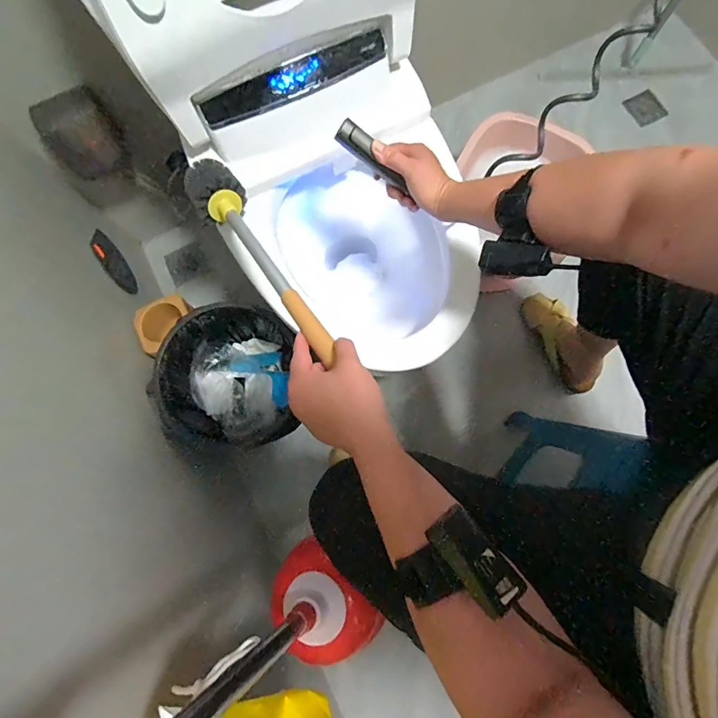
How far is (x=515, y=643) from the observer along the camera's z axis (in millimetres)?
296

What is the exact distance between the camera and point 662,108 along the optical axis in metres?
1.15

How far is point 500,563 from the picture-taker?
27.7cm

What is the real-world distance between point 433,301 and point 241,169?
0.37 meters

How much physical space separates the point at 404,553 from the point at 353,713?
0.84 metres

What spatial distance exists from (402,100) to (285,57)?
204 millimetres

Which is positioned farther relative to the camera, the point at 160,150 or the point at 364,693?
the point at 364,693

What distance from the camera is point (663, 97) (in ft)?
3.77

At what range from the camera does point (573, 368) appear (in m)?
0.93

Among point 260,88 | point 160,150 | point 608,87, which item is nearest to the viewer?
point 260,88

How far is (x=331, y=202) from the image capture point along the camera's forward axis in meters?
0.81

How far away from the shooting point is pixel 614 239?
0.34 m

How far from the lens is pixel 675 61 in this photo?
1128mm

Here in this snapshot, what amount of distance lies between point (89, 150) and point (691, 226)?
3.048 feet

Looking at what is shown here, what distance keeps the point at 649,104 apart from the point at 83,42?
1.38 metres

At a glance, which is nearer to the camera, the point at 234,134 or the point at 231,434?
the point at 234,134

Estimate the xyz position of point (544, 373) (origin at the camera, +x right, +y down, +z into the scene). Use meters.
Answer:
(0.436, 0.035, 0.949)

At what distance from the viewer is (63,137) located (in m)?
0.72

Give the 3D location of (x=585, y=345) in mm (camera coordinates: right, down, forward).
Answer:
(509, -31, 912)

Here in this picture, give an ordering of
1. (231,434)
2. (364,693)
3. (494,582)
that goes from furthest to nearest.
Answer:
(364,693) > (231,434) > (494,582)

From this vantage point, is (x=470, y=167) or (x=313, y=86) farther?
(x=470, y=167)

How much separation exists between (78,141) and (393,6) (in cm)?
59.6

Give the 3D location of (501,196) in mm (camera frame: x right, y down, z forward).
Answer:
(150, -171, 425)
